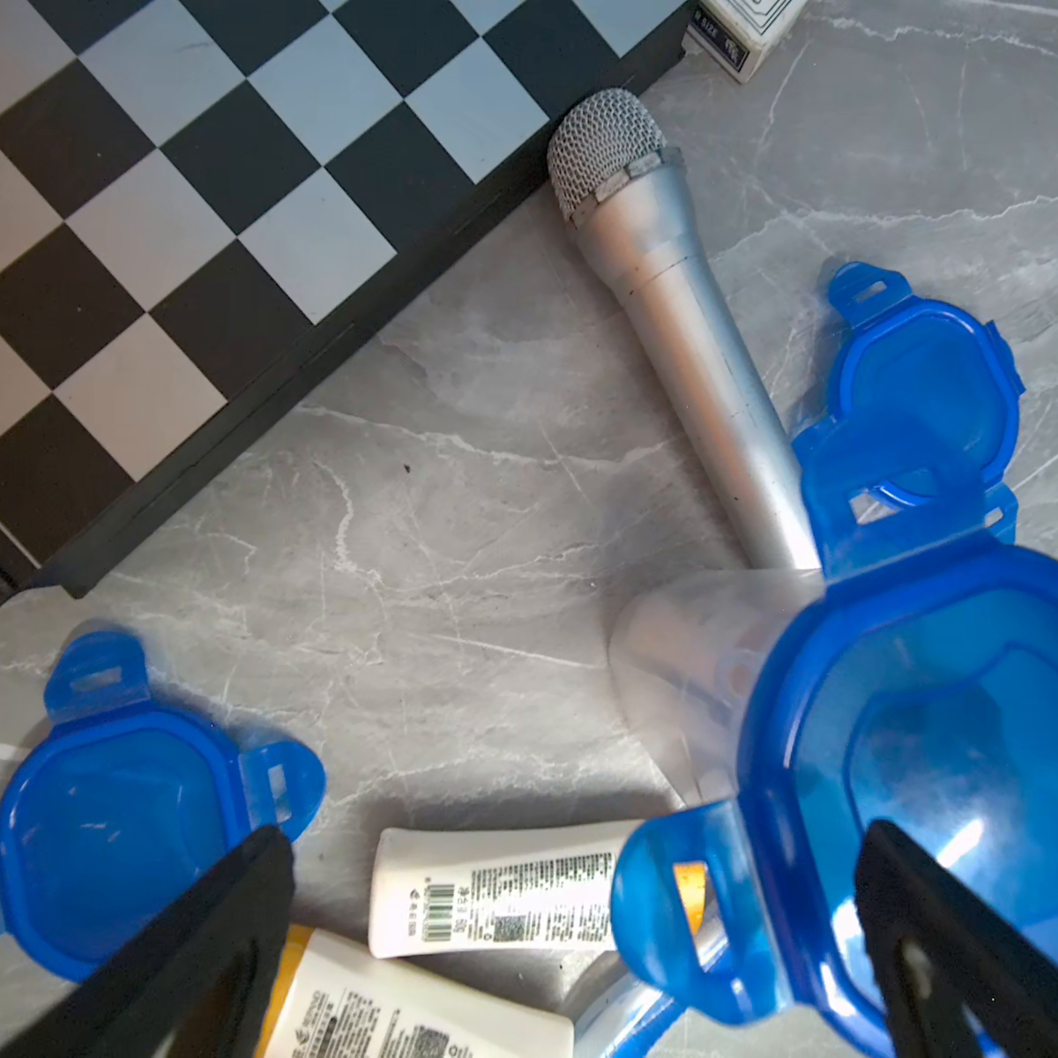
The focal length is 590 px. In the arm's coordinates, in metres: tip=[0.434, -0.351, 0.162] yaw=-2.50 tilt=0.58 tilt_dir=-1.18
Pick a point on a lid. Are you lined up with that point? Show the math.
Lid: at (135, 795)
Going straight down, the gripper lands at: (520, 692)
Offset right in the picture ≈ -0.133 m
Offset up in the picture ≈ -0.027 m
Picture right, in the arm's axes = (cos(yaw), sin(yaw)) = (cos(-2.50), sin(-2.50)) = (-0.801, -0.598)
Picture up, in the arm's axes = (-sin(yaw), cos(yaw)) = (0.598, -0.801)
Move = offset right × picture right + offset up × picture up = -0.133 × (-0.801, -0.598) + (-0.027) × (0.598, -0.801) = (0.090, 0.101) m
Target = tip + move = (0.434, -0.351) + (0.090, 0.101) = (0.524, -0.250) m
Length of the move = √(0.090² + 0.101²) = 0.135 m
Lined up (within 0.02 m)? 0.135 ≥ 0.02, so no
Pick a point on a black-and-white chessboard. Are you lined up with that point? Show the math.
Black-and-white chessboard: at (94, 214)
Going straight down, the gripper lands at: (520, 692)
Offset right in the picture ≈ -0.135 m
Offset up in the picture ≈ 0.150 m
Picture right, in the arm's axes = (cos(yaw), sin(yaw)) = (cos(-2.50), sin(-2.50)) = (-0.801, -0.598)
Picture up, in the arm's axes = (-sin(yaw), cos(yaw)) = (0.598, -0.801)
Move = offset right × picture right + offset up × picture up = -0.135 × (-0.801, -0.598) + 0.150 × (0.598, -0.801) = (0.198, -0.039) m
Target = tip + move = (0.434, -0.351) + (0.198, -0.039) = (0.632, -0.390) m
Length of the move = √(0.198² + (-0.039)²) = 0.202 m
Lined up (within 0.02 m)? 0.202 ≥ 0.02, so no
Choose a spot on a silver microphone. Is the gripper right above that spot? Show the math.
Silver microphone: at (617, 170)
Going straight down, the gripper lands at: (520, 692)
Offset right in the picture ≈ 0.029 m
Offset up in the picture ≈ 0.173 m
Picture right, in the arm's axes = (cos(yaw), sin(yaw)) = (cos(-2.50), sin(-2.50)) = (-0.801, -0.598)
Picture up, in the arm's axes = (-sin(yaw), cos(yaw)) = (0.598, -0.801)
Move = offset right × picture right + offset up × picture up = 0.029 × (-0.801, -0.598) + 0.173 × (0.598, -0.801) = (0.080, -0.156) m
Target = tip + move = (0.434, -0.351) + (0.080, -0.156) = (0.514, -0.507) m
Length of the move = √(0.080² + (-0.156)²) = 0.175 m
Lined up (within 0.02 m)? 0.175 ≥ 0.02, so no
